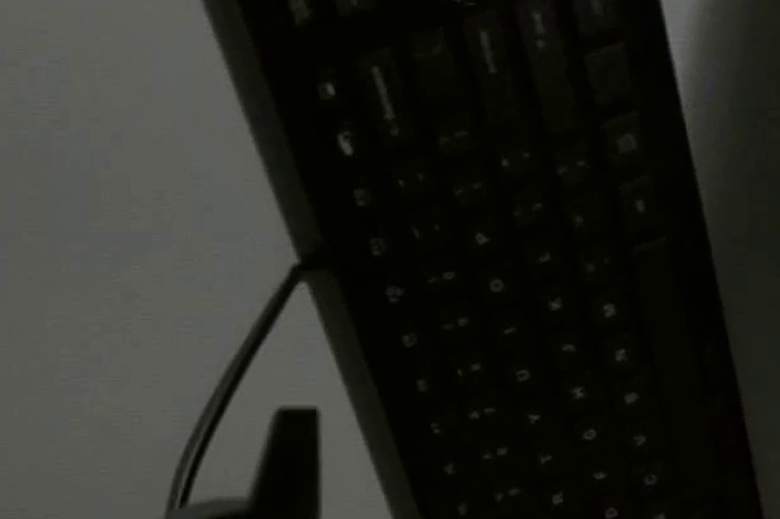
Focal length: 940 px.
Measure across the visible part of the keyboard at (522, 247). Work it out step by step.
Physical size ≈ 14.8 cm
Edges: (316, 289), (701, 212)
Apparent size = √((701 − 316)² + (289 − 212)²) = 393 px
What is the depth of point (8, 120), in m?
0.343
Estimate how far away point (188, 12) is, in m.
0.331
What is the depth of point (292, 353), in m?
0.378
